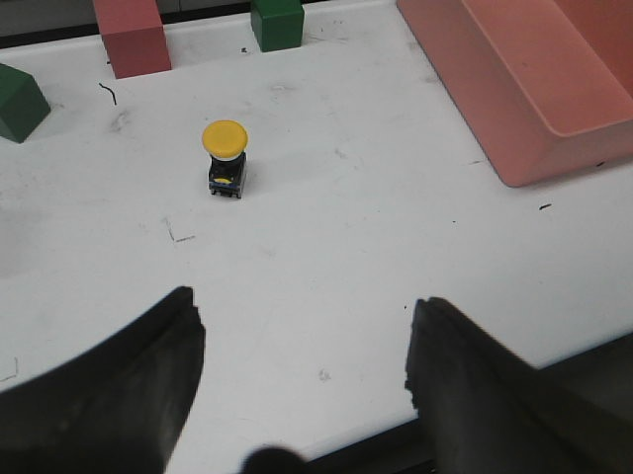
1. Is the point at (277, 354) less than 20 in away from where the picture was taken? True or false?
true
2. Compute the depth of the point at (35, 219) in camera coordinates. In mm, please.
434 mm
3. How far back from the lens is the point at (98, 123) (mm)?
491 mm
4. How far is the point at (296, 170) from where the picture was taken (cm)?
48.9 cm
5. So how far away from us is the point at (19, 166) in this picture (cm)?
45.8 cm
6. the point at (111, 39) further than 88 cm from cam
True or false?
false
